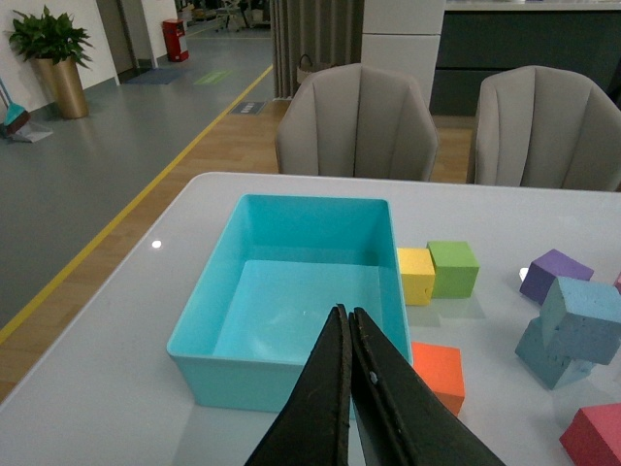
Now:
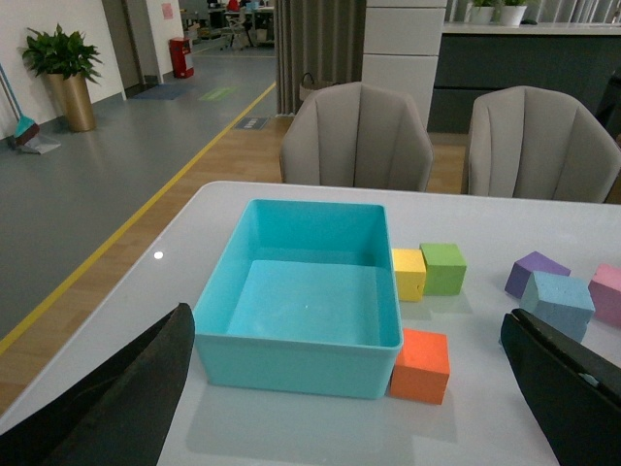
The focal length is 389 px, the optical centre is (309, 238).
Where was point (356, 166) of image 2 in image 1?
[356, 153]
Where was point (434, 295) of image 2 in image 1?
[443, 298]
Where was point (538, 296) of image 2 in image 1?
[564, 307]
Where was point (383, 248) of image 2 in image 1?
[388, 246]
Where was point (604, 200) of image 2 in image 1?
[617, 187]
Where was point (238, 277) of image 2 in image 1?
[229, 281]
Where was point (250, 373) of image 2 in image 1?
[241, 395]
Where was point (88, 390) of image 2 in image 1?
on the gripper
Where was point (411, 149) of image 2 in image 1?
[416, 135]
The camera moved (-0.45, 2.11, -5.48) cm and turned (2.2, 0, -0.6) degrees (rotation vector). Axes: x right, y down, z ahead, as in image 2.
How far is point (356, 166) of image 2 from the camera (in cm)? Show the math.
Match in image 1: (356, 153)
Lens distortion: small
With the camera's turn undone = (356, 153) rotated by (-2.2, 0, 0.6) degrees = (356, 169)
Shift in y = 169 - 166 = 3 px, too small to triangulate
Depth ≈ 105.7 cm
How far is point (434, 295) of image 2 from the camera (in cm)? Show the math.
Match in image 1: (443, 298)
Lens distortion: small
With the camera's turn undone = (443, 298) rotated by (-2.2, 0, 0.6) degrees = (443, 315)
Shift in y = 315 - 295 = 20 px
Pixels from centre = 315 - 238 = 77 px
Depth = (focal length * move down - pixels from centre * move ahead) / shift = (389 * 2.11 - 77 * (-5.48)) / 20 = (820.79 - (-421.96)) / 20 = 1242.75 / 20 = 62.1 cm
